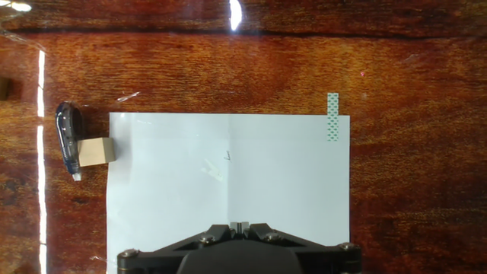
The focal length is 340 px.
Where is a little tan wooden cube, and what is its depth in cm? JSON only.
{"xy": [96, 150], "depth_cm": 39.8}
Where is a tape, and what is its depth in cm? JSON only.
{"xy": [68, 139], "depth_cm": 39.0}
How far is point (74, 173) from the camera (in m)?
0.406
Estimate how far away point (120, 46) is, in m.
0.429
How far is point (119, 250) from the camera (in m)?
0.427
